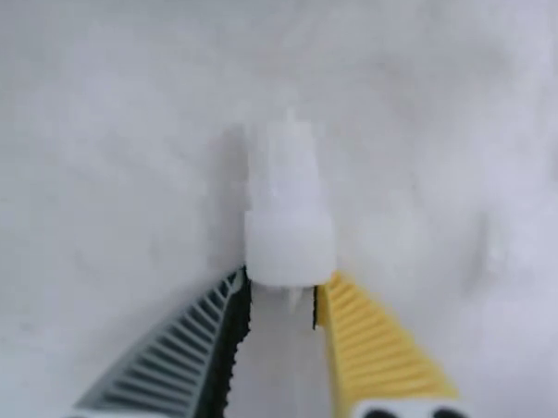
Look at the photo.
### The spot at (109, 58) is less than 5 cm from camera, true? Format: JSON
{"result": false}

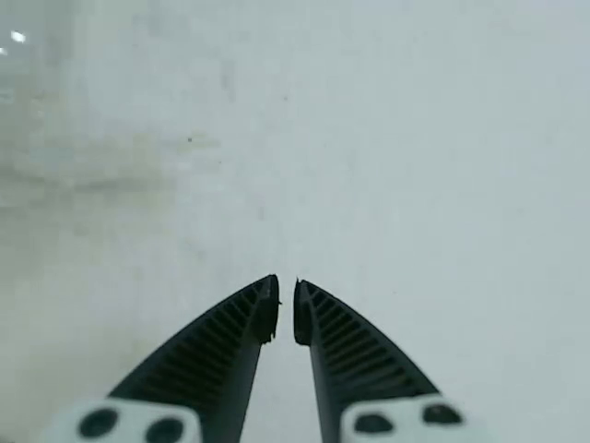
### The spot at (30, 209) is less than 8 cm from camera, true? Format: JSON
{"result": false}

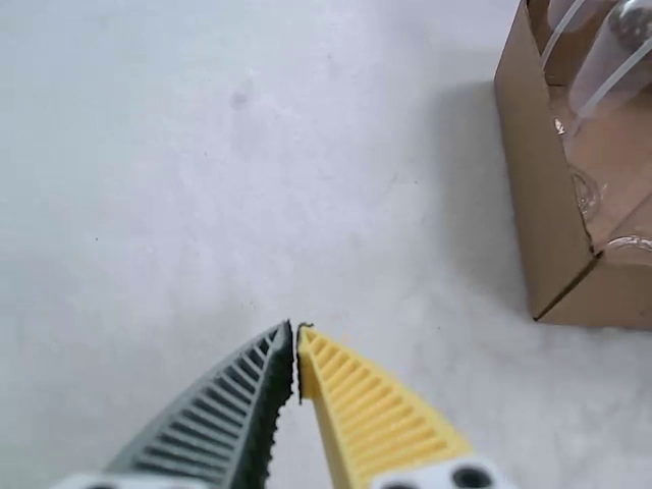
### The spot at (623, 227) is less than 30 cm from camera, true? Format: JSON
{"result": true}

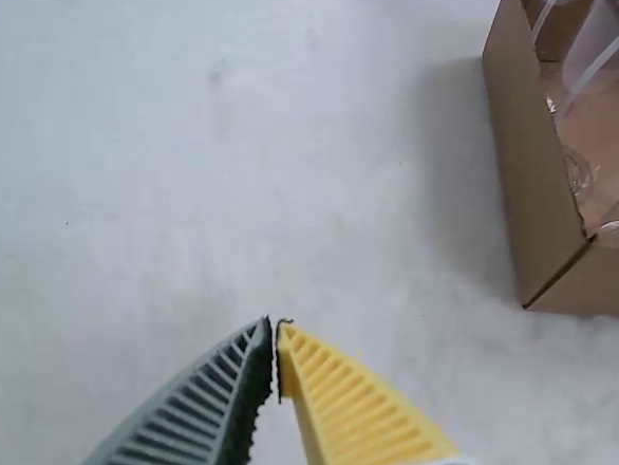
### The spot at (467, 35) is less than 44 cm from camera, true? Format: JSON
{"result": true}

